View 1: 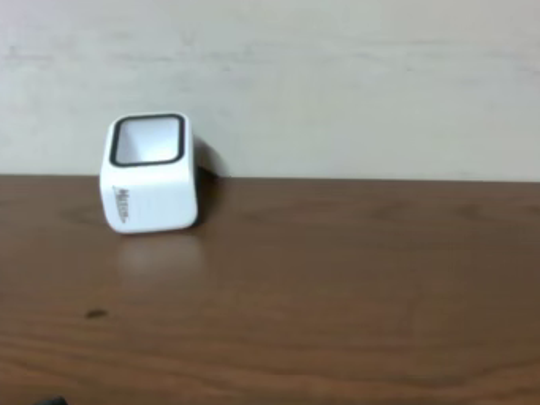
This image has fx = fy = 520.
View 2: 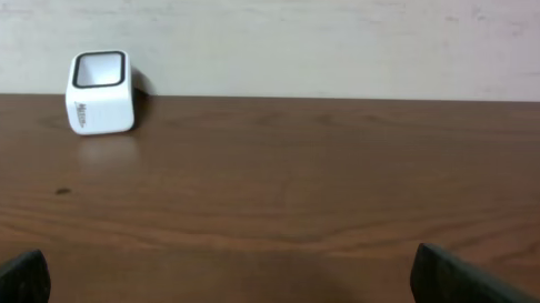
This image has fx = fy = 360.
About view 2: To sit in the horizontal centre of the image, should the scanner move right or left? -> right
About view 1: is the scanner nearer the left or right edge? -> left
